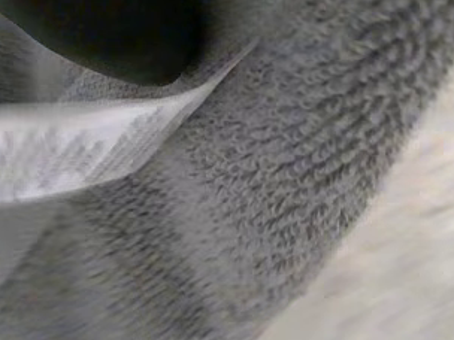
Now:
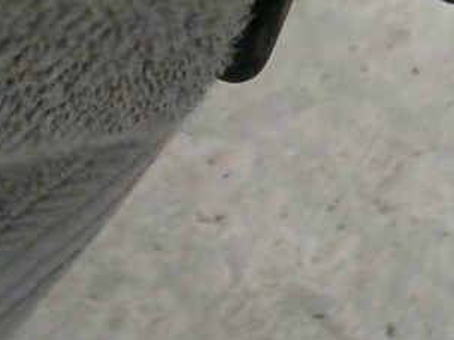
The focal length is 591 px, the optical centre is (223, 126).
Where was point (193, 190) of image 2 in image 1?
[410, 183]
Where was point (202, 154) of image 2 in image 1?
[413, 147]
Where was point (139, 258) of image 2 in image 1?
[366, 256]
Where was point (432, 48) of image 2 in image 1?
out of view
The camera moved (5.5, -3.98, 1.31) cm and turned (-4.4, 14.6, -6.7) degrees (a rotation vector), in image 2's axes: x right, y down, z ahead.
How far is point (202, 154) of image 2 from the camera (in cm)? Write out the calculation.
Same point in image 1: (413, 147)
Lens distortion: small
Corrected for the turn = (413, 147) rotated by (4.4, -14.6, 6.7) degrees = (256, 114)
Shift in x = 256 - 202 = 54 px
Pixels from centre = 256 - 223 = 33 px
Depth = (focal length * move right - pixels from centre * move ahead) / shift = (591 * 5.5 - 33 * 1.31) / 54 = (3250.5 - 43.23) / 54 = 3207.27 / 54 = 59.4 cm
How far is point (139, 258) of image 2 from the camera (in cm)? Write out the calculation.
Same point in image 1: (366, 256)
Lens distortion: small
Corrected for the turn = (366, 256) rotated by (4.4, -14.6, 6.7) degrees = (199, 213)
Shift in x = 199 - 139 = 60 px
Pixels from centre = 199 - 223 = -24 px
Depth = (focal length * move right - pixels from centre * move ahead) / shift = (591 * 5.5 - (-24) * 1.31) / 60 = (3250.5 - (-31.44)) / 60 = 3281.94 / 60 = 54.7 cm
